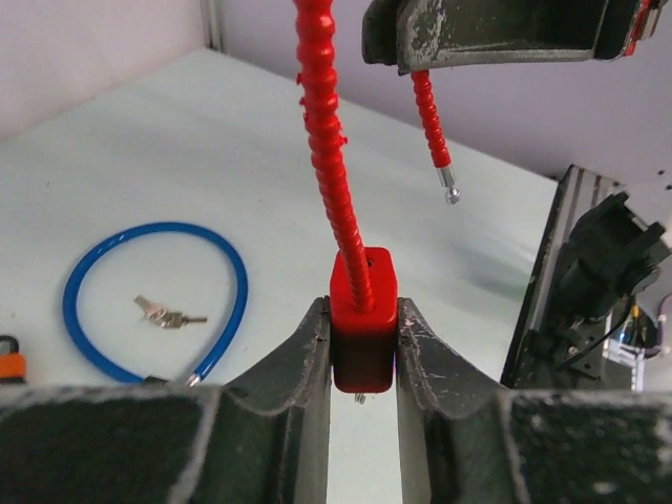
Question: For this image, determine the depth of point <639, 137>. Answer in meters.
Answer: 0.650 meters

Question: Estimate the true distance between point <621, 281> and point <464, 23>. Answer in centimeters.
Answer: 41.0 centimeters

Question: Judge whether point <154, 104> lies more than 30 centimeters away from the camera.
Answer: yep

